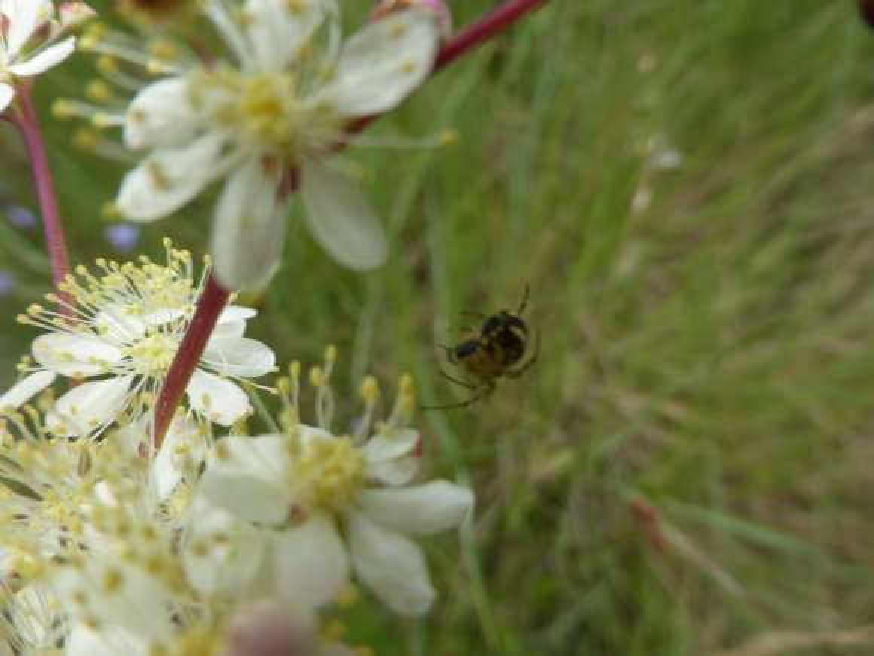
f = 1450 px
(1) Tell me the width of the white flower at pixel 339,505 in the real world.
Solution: Roughly 1.4 centimetres.
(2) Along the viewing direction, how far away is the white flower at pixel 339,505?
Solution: Roughly 8.0 centimetres.
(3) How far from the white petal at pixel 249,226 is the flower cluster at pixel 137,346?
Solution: Roughly 2.7 centimetres.
